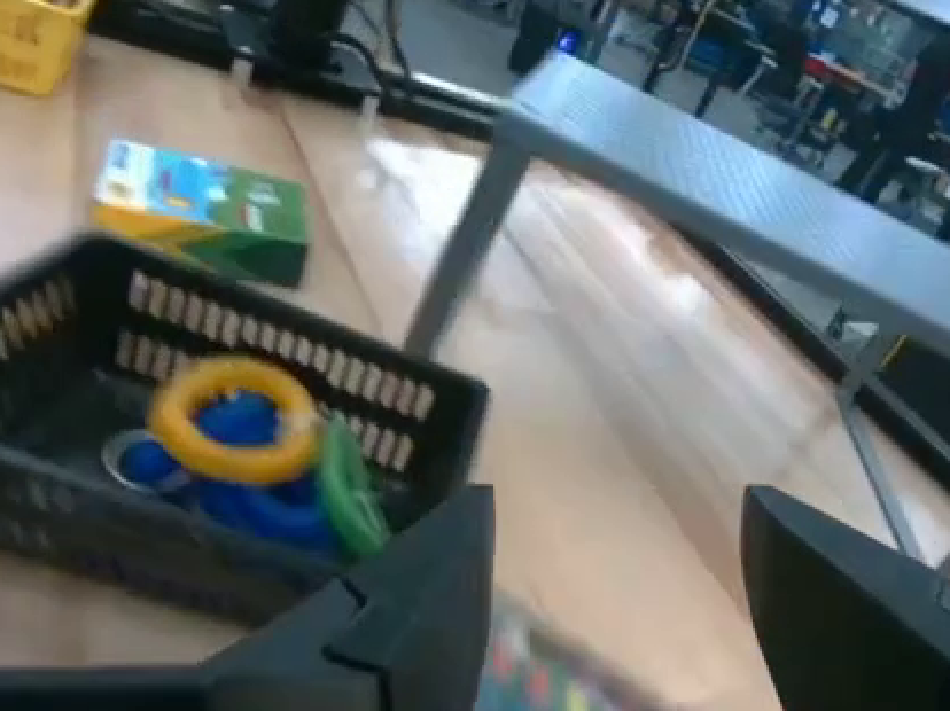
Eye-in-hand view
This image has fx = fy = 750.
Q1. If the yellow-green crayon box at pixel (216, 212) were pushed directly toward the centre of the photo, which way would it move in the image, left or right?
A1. right

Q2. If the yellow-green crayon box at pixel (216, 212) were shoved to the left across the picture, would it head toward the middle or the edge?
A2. the edge

